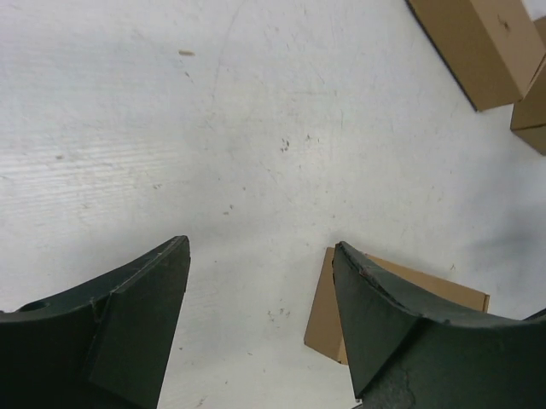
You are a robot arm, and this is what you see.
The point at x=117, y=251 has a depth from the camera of 9 inches.
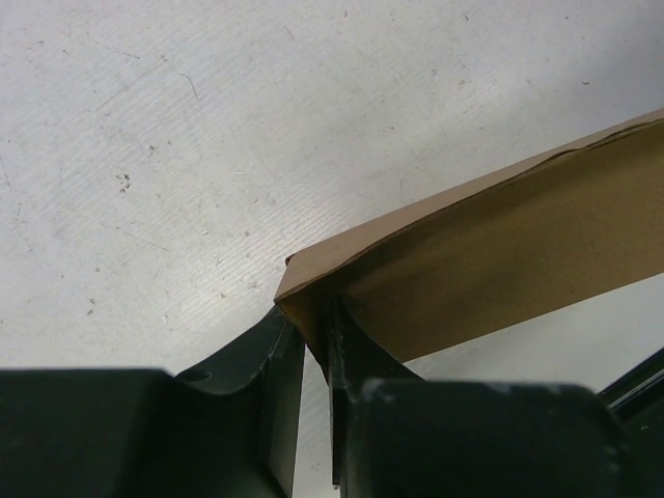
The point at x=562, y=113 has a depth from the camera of 9 inches.
